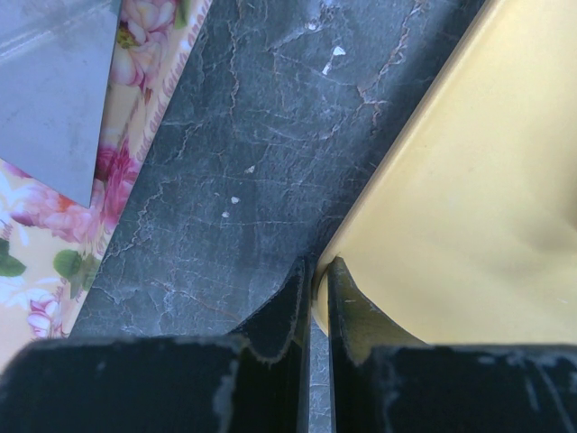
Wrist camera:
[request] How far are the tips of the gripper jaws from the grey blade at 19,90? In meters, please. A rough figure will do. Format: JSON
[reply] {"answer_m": 0.11}
